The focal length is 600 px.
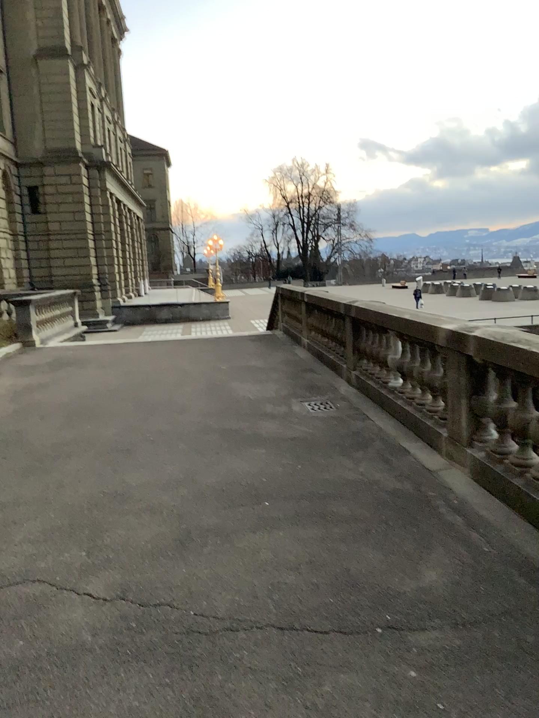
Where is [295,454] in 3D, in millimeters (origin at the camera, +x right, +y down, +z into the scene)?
(216, 843, 4875)

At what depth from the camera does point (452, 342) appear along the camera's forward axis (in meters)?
4.34

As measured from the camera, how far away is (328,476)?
14.4 ft

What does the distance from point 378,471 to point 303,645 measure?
7.12ft

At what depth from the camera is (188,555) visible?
10.6ft

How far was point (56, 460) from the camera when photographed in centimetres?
478

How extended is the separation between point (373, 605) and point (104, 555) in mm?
1455

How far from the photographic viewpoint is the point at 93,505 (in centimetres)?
392

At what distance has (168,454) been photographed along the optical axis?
16.0 ft

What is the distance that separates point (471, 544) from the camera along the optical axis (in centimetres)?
336

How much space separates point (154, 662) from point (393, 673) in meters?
0.94

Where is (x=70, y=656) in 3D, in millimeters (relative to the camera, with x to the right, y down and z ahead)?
(-797, 1229, 2404)

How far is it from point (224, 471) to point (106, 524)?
110 cm

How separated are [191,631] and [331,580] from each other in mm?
768

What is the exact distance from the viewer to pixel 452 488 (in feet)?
13.7

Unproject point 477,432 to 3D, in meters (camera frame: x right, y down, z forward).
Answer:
(1.53, 0.59, 4.37)

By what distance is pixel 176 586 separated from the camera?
9.57ft
